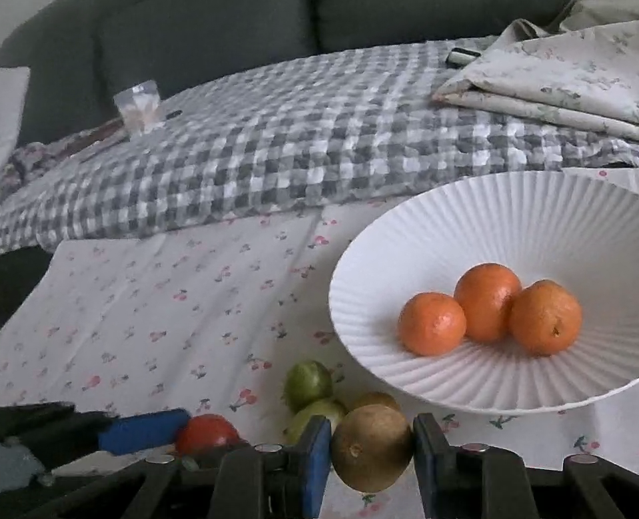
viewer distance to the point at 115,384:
35.3 cm
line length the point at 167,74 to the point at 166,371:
91.0 cm
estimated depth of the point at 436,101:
47.8 cm
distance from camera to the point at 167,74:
105.9 cm
